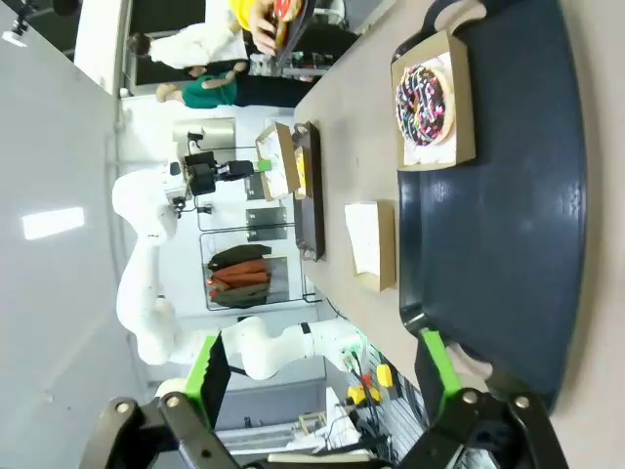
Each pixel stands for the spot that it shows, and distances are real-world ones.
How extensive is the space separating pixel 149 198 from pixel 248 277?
147.35 inches

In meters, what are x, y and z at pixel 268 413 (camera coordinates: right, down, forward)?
(-0.635, 2.414, 4.562)

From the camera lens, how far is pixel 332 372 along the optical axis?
4.315 metres

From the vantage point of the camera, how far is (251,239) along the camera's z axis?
4.396m

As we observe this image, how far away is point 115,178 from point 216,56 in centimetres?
251.7

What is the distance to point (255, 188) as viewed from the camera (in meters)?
4.325

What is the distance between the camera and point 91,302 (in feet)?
10.081

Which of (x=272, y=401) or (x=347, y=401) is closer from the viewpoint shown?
(x=347, y=401)

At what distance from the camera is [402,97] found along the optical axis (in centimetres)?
39.0

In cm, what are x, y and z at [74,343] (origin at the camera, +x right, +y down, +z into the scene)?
(-218.8, 92.9, 264.1)

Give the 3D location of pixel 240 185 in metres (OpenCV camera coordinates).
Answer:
(-0.895, -0.703, 4.277)

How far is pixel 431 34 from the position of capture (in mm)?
353

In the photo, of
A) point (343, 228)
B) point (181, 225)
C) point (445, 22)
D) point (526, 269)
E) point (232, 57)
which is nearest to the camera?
point (526, 269)

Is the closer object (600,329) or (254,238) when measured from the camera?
(600,329)

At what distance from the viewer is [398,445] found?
876 millimetres

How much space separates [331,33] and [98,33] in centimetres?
307.0

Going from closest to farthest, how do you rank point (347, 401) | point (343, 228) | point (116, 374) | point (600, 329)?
1. point (600, 329)
2. point (343, 228)
3. point (347, 401)
4. point (116, 374)

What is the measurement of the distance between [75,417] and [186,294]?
2.206m

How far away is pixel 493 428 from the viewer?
0.081 metres

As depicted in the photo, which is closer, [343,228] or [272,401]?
[343,228]

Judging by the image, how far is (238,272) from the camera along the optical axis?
4315mm

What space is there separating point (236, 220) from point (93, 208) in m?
1.758

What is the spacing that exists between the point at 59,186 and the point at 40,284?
91.7 centimetres
